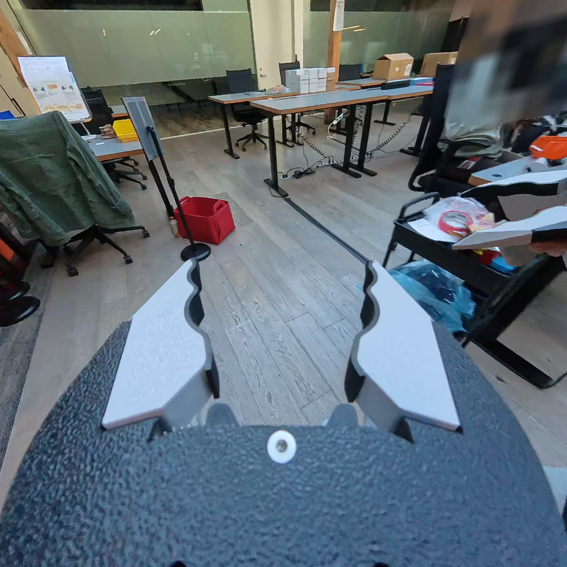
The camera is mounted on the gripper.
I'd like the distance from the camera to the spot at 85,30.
The camera is 3947 millimetres from the spot at 85,30.

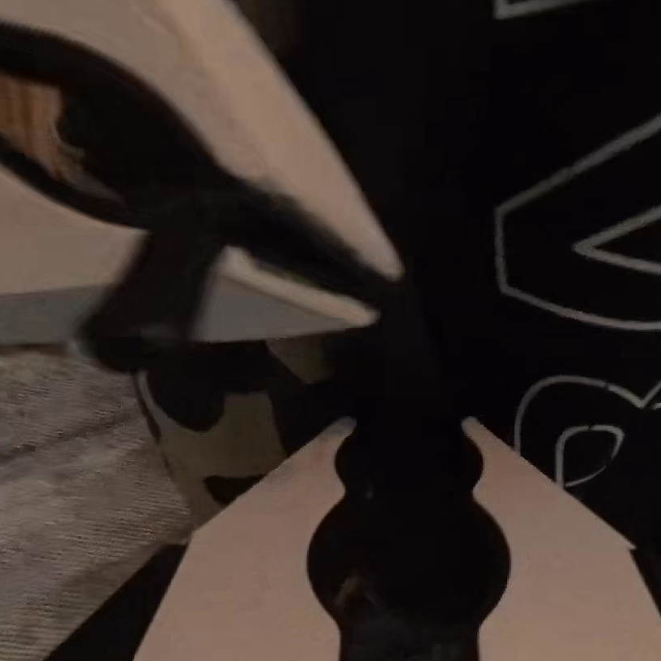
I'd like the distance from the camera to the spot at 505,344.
The camera is 128 millimetres from the spot at 505,344.

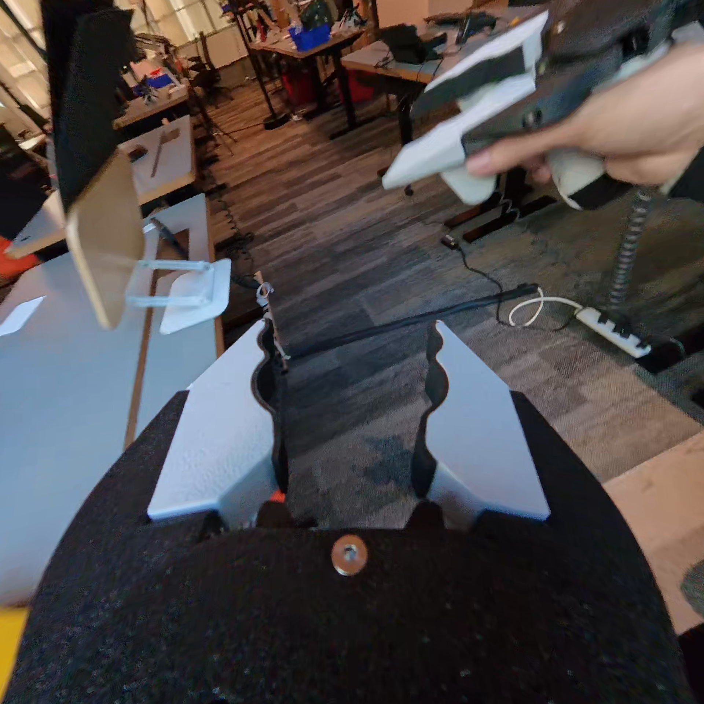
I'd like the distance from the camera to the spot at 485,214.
The camera is 1827 millimetres from the spot at 485,214.

